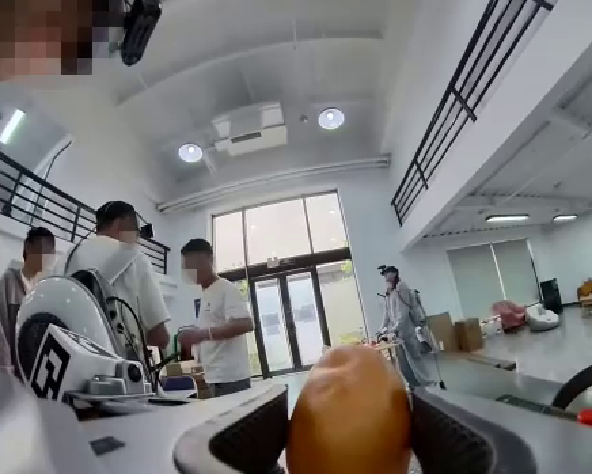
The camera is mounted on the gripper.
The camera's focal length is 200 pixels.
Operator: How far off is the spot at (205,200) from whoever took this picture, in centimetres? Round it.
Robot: 537 centimetres
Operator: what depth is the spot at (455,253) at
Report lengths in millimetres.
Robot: 4070 millimetres
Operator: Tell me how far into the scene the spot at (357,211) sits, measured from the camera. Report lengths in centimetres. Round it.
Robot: 475 centimetres
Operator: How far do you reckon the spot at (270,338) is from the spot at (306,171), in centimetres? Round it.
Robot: 393 centimetres
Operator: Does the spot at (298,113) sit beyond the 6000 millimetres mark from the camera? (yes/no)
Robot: No
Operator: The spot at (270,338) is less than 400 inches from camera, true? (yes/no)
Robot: Yes
